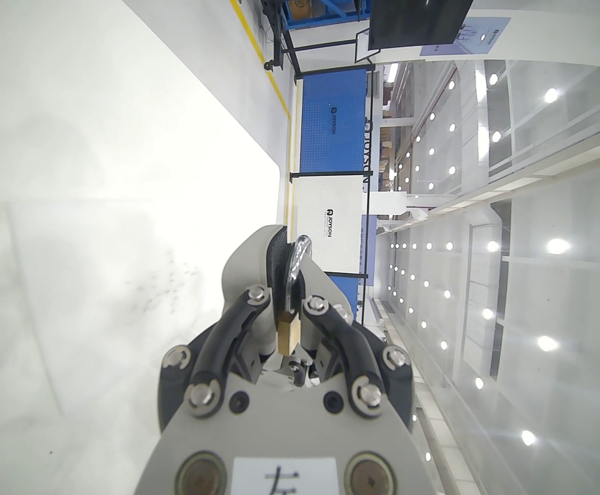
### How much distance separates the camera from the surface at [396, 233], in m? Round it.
7.56

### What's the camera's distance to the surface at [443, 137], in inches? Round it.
206

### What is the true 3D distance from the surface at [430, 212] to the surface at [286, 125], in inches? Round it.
181

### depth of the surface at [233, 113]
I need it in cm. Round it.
171

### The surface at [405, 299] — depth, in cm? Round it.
744

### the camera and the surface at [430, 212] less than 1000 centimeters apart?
Yes.

